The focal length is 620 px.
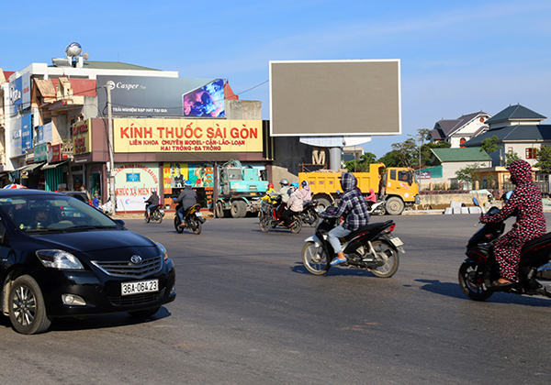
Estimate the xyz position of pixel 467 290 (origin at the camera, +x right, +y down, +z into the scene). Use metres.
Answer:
(2.50, 1.27, 8.02)

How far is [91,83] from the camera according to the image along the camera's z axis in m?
49.1

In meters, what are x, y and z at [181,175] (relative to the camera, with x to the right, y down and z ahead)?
(-6.23, -1.13, 40.84)

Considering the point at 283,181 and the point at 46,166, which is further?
the point at 46,166

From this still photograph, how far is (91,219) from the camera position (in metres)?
7.13

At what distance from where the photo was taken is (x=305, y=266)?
10.7m

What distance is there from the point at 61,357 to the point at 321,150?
131 ft

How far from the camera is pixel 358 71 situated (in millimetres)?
41719

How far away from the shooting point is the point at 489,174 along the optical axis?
68.4 metres

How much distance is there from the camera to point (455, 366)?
16.4 feet

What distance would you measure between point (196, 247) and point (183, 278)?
5.58 metres

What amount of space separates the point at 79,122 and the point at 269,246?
95.3ft

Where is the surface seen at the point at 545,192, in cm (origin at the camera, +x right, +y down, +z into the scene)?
(2726, -5, 6216)

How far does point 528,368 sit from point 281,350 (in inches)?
80.5

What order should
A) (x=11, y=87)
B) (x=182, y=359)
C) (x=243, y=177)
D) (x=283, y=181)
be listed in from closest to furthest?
(x=182, y=359)
(x=283, y=181)
(x=243, y=177)
(x=11, y=87)

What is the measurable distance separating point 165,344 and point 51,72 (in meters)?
60.4

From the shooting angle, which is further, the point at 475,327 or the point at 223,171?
the point at 223,171

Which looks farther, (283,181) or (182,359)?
(283,181)

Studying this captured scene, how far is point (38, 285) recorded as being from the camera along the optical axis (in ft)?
19.4

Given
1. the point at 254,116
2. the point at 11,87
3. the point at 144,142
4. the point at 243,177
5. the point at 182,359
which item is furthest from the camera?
the point at 11,87

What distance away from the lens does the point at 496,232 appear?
7758 mm

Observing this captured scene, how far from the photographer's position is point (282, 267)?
11609mm

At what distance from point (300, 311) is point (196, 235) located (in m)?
12.8
